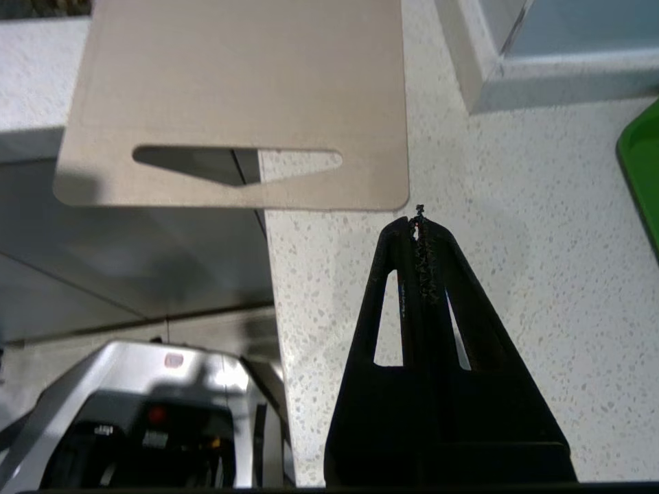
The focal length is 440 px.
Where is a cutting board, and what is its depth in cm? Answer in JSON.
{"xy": [241, 97], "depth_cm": 33.6}
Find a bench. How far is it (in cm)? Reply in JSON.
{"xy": [522, 288], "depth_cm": 30.7}
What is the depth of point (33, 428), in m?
0.750
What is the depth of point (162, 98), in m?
0.329
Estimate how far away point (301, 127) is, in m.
0.332
